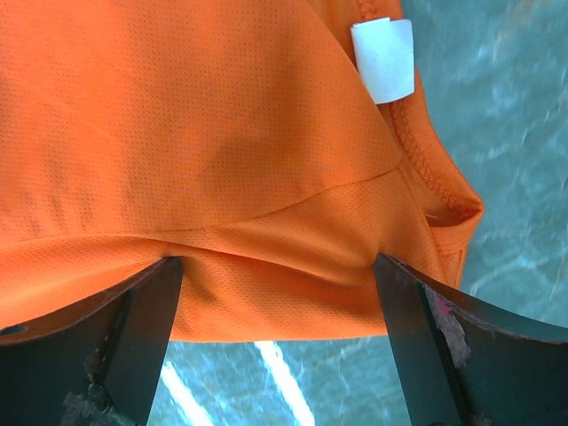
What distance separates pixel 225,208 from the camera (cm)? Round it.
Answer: Roughly 13 centimetres
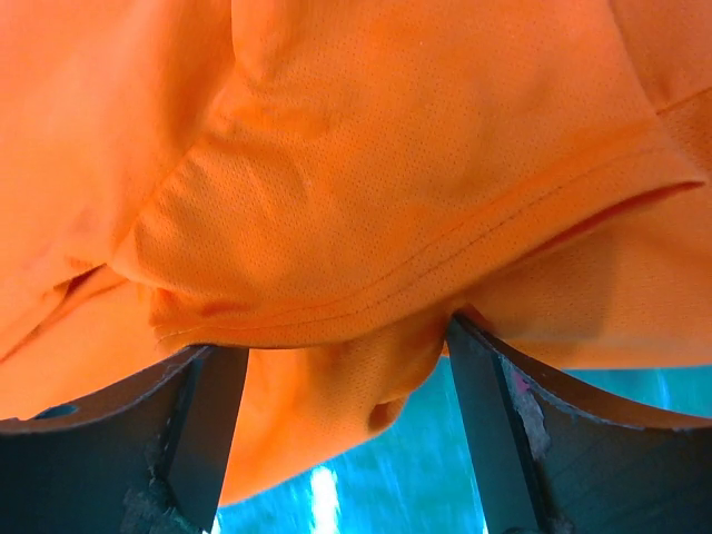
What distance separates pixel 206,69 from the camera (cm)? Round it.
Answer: Roughly 13 centimetres
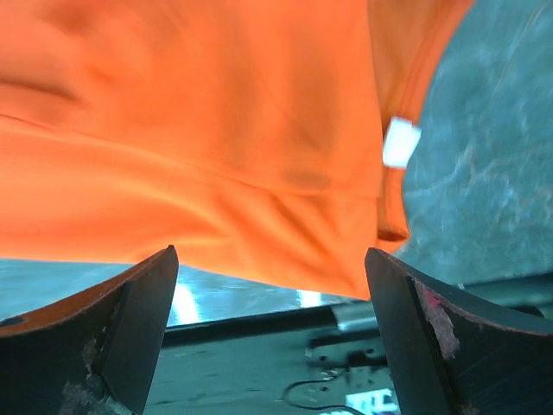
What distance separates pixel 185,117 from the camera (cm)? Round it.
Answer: Roughly 19 centimetres
